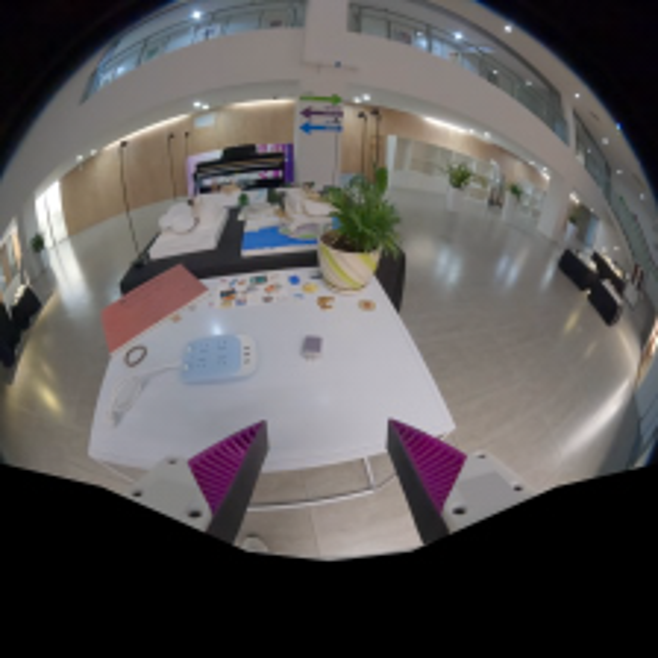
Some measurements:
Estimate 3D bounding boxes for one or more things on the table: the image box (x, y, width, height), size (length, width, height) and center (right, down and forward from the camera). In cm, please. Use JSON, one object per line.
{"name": "light blue power strip", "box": [182, 335, 74, 50], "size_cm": [16.0, 11.4, 3.4], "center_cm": [-24.1, 6.9, 52.4]}

